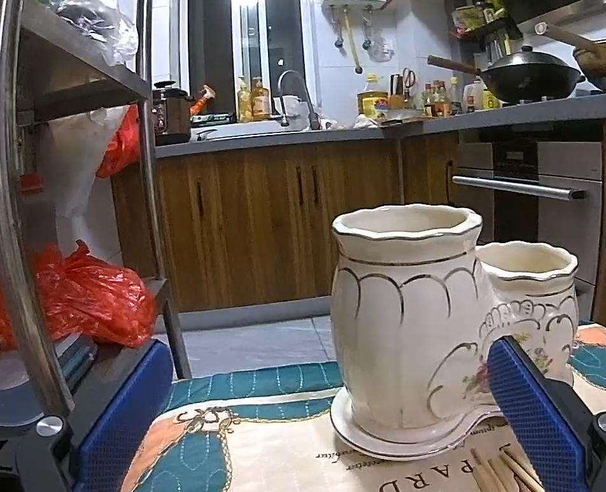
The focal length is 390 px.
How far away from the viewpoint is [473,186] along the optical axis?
100.6 centimetres

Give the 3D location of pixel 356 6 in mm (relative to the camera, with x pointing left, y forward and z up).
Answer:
(-283, 1899, 1348)

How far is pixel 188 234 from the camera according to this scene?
5.111 ft

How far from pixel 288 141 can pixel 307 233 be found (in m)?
0.38

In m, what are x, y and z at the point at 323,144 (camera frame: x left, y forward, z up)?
(-0.079, 1.552, 0.413)

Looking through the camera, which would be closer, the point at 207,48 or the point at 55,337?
the point at 55,337

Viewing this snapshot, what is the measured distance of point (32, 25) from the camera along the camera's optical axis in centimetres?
27.0

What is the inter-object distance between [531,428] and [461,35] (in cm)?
198.8

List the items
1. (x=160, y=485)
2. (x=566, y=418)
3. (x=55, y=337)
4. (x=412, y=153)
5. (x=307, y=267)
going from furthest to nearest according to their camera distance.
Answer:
(x=307, y=267) → (x=412, y=153) → (x=55, y=337) → (x=160, y=485) → (x=566, y=418)

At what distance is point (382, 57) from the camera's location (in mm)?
2019

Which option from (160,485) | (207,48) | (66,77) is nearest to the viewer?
(160,485)

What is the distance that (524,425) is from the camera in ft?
0.27

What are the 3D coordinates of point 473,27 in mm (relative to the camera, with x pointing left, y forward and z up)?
(-790, 1510, 1029)

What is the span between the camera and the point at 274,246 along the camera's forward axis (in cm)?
161.8

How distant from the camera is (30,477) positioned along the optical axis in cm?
4.9

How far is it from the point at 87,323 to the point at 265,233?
3.810 feet

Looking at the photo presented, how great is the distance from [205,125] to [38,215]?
1.53 metres

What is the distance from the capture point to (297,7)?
2059 mm

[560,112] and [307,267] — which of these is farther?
[307,267]

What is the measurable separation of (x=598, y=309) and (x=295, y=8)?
222.8 cm

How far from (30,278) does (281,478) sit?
0.887ft

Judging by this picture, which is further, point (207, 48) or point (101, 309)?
point (207, 48)

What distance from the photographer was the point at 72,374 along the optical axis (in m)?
0.39
